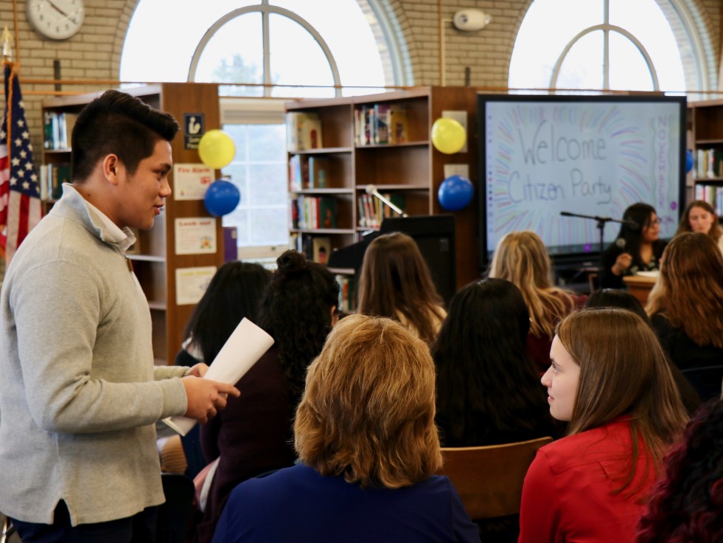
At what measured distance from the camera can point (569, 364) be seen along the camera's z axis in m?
1.89

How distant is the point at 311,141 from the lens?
8382mm

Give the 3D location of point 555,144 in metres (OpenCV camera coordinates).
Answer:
(1.59, -1.04, 7.61)

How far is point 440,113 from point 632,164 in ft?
6.62

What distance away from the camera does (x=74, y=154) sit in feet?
6.07

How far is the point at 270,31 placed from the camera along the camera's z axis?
30.6 feet

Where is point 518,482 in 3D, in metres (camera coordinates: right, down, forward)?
(0.39, 0.53, 2.31)

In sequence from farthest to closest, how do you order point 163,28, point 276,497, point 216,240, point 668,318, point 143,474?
point 163,28 → point 216,240 → point 668,318 → point 143,474 → point 276,497

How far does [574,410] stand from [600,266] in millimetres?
4728

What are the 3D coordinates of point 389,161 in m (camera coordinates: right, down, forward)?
(0.24, -0.93, 7.83)

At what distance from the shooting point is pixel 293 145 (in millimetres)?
8417

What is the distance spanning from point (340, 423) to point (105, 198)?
721mm

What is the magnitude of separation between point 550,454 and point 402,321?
169 cm

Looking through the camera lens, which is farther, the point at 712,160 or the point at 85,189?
the point at 712,160

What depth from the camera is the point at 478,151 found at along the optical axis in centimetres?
705

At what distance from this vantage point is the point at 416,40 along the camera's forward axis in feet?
32.6

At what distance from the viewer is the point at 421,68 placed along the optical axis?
9.97m

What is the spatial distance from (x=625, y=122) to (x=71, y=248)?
6.98 meters

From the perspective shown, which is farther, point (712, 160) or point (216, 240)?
point (712, 160)

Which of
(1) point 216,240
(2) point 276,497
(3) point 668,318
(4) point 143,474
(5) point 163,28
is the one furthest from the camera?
(5) point 163,28

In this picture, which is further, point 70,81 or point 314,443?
point 70,81

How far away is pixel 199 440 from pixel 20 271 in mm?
1555

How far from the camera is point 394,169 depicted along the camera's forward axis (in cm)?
778
